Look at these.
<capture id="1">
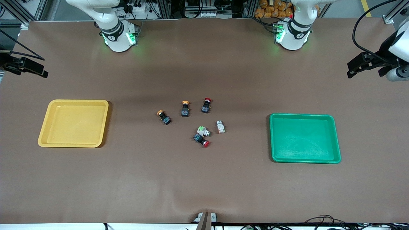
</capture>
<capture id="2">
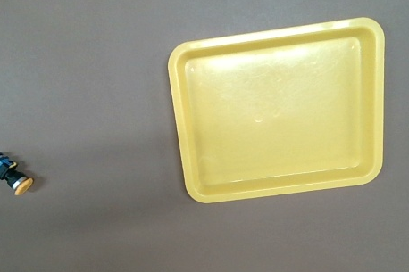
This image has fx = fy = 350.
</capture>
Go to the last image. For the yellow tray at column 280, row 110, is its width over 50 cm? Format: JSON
{"estimate": false}
